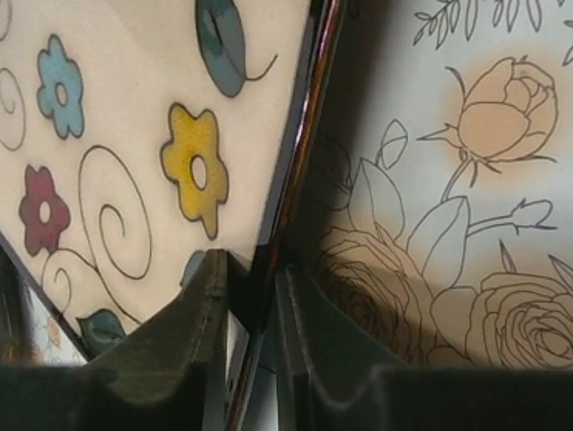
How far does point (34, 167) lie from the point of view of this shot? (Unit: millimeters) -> about 227 mm
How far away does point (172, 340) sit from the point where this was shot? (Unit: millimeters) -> about 89 mm
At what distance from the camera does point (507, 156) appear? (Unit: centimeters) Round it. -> about 10 cm
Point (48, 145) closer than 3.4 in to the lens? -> nope
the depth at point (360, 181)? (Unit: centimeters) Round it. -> about 13 cm
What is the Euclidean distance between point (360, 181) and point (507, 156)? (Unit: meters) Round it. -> about 0.03 m
